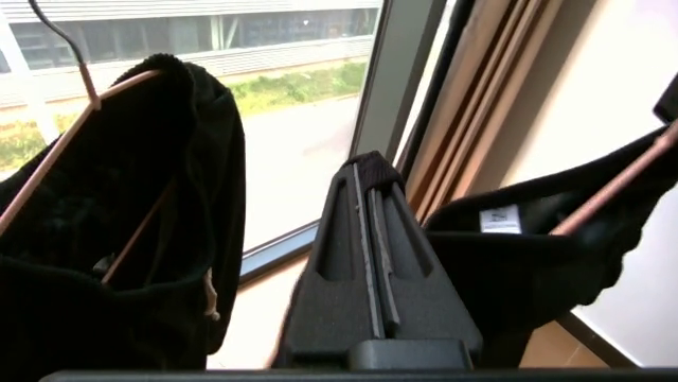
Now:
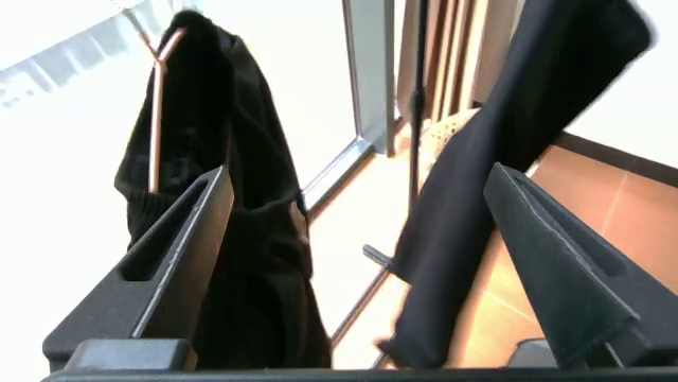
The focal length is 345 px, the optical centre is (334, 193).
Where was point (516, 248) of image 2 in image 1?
on the gripper
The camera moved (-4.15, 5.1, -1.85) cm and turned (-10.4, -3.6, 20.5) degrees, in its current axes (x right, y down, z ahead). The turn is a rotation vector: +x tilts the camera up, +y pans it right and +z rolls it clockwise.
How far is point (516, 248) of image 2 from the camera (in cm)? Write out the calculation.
Same point in image 1: it moves with the camera, so can't triangulate
Estimated depth ~ 13.9 cm
